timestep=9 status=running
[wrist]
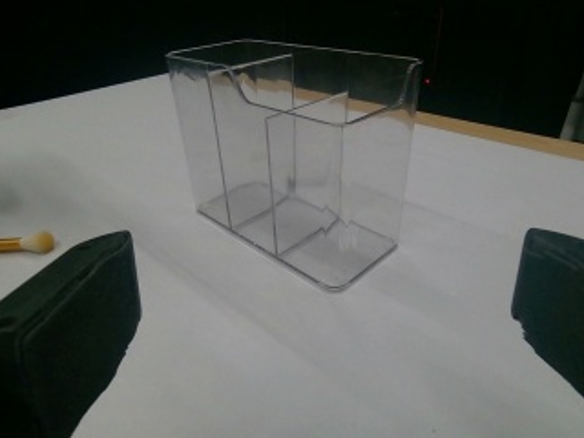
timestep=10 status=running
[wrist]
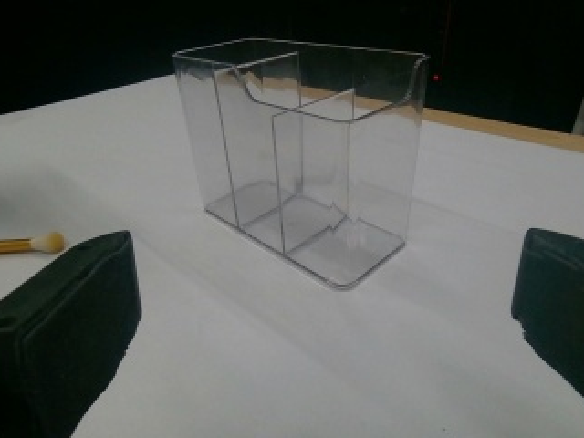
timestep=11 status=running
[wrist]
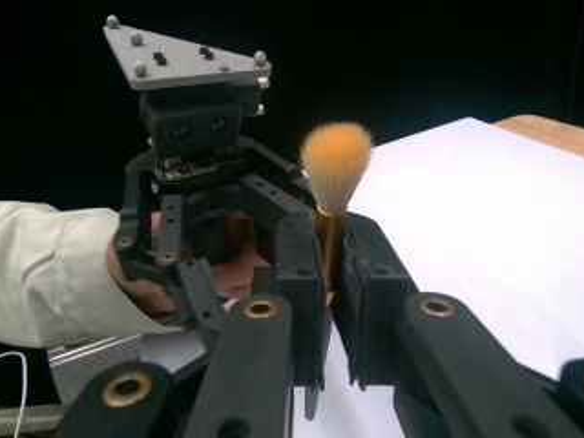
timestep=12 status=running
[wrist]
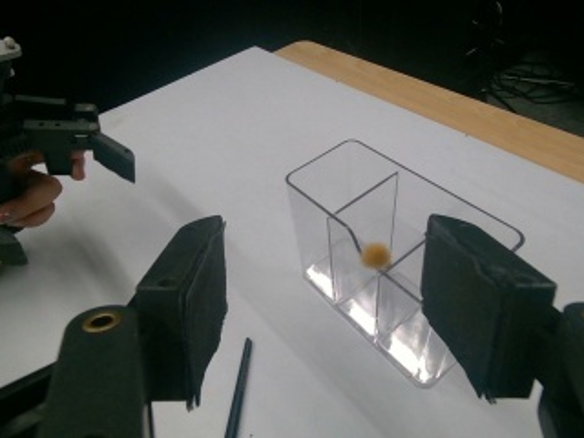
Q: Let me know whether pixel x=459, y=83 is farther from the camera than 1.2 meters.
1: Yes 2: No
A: 1
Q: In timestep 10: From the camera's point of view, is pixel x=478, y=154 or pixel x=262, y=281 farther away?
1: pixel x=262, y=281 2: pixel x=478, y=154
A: 2
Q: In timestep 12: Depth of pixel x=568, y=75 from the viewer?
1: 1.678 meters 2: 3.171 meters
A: 1
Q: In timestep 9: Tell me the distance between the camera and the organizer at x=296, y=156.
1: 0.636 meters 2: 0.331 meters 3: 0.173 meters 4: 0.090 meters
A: 3
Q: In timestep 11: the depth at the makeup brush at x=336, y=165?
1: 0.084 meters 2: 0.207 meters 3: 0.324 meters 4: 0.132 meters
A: 1
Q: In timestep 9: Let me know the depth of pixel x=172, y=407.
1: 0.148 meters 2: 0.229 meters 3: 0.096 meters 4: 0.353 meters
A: 1
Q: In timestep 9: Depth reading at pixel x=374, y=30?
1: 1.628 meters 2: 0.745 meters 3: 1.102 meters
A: 1
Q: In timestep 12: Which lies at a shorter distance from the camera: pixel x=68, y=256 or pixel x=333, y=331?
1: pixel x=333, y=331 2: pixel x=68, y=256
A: 1
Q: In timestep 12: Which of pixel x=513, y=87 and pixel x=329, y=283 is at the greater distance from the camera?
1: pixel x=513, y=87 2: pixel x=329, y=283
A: 1
